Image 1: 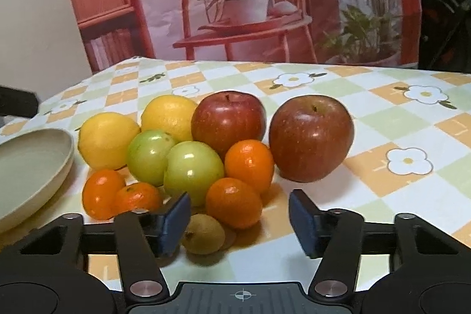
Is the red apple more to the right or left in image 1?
Right.

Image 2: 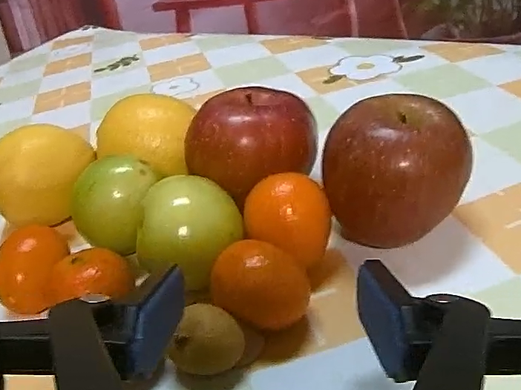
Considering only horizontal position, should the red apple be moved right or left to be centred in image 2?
Left.

